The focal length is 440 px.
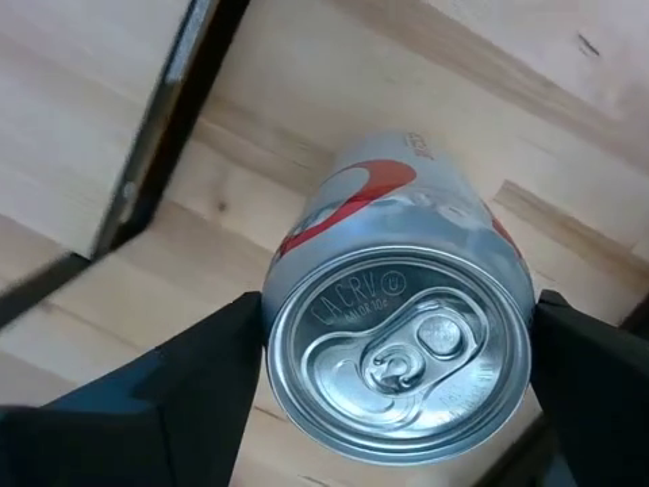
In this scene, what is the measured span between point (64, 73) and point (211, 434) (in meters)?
0.143

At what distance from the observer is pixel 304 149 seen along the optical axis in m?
0.206

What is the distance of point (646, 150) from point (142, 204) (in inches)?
9.35

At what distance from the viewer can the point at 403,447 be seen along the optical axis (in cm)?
9.9

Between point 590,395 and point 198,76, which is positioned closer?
point 590,395

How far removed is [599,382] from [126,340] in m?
0.246

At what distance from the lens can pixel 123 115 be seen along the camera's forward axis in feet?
0.534

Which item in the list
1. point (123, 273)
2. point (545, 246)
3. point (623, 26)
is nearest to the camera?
point (623, 26)

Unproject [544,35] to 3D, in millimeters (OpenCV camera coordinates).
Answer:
(92, -87, 175)

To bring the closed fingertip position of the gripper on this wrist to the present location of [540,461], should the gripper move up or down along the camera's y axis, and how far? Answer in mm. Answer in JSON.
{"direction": "down", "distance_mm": 106}

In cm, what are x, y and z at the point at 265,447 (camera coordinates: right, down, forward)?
(-3.6, 12.7, 27.7)

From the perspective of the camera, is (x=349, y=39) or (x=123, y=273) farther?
(x=123, y=273)

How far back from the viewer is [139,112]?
6.38 inches

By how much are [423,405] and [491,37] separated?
0.155 metres

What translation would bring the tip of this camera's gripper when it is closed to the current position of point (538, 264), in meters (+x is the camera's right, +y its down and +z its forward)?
(0.088, -0.008, 0.104)

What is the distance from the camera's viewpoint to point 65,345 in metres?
0.264

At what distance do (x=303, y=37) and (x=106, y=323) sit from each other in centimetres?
18.7

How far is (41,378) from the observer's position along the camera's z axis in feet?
0.904

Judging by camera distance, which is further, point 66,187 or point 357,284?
point 66,187

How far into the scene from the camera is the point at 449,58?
184 mm

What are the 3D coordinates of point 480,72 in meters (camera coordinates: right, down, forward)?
(0.068, -0.074, 0.184)

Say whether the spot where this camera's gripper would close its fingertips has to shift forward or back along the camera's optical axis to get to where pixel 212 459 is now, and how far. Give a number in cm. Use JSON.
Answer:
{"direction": "back", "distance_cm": 3.3}

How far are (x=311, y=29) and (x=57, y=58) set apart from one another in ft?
0.312

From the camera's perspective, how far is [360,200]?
0.330 feet

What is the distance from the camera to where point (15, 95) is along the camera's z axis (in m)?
0.164

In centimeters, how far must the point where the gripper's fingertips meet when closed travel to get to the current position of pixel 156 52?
12.2

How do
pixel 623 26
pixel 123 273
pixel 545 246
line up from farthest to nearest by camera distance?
pixel 123 273, pixel 545 246, pixel 623 26
